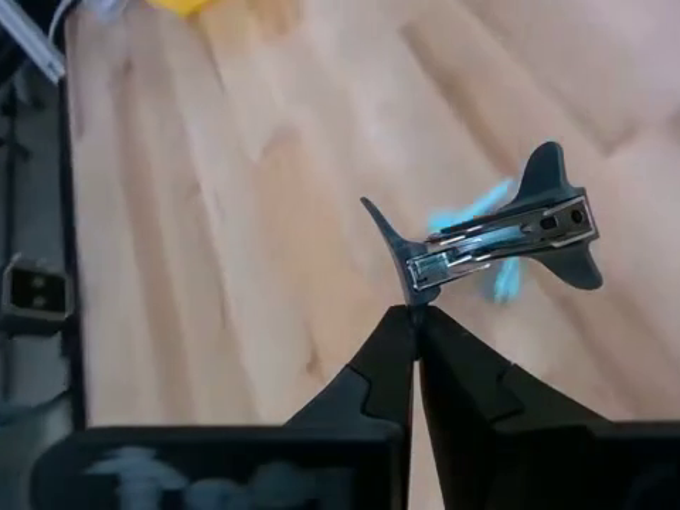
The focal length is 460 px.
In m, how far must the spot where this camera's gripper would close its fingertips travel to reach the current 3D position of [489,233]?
0.029

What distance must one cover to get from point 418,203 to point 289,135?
11.7 cm

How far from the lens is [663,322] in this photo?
0.169 m

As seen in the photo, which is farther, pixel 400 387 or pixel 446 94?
pixel 446 94

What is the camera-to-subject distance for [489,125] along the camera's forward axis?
0.779 ft

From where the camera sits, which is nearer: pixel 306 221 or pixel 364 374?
pixel 364 374

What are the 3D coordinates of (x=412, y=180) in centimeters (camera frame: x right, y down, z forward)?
(4.1, -4.1, 25.3)

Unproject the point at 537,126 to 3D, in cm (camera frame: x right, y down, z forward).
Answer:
(9.9, -6.4, 22.2)

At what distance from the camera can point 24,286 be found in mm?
357

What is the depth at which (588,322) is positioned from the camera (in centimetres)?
18.3

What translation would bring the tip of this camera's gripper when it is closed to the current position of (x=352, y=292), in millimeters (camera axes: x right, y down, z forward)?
(-13, 2, 144)

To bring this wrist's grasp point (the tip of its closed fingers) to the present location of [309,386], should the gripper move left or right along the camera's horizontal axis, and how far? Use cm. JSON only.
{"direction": "left", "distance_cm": 3.6}

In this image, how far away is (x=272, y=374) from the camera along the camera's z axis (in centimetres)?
26.3

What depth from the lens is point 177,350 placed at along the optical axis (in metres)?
0.311

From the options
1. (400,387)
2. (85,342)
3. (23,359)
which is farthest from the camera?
(23,359)

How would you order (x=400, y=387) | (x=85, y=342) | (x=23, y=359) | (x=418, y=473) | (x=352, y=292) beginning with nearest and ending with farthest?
(x=400, y=387), (x=418, y=473), (x=352, y=292), (x=85, y=342), (x=23, y=359)

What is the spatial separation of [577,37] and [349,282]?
0.174 m

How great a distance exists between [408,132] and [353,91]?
0.058m

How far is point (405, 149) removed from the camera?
262 millimetres

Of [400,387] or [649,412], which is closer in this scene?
[400,387]

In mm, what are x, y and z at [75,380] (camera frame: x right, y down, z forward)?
(-196, 93, 359)

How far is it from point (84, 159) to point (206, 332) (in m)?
0.269

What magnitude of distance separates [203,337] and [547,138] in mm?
233

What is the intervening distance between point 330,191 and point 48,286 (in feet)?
0.793

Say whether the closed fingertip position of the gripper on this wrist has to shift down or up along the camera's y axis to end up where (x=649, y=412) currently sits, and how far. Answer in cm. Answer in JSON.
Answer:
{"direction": "down", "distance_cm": 4.1}

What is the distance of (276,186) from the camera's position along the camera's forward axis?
309mm

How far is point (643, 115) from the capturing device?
0.196 m
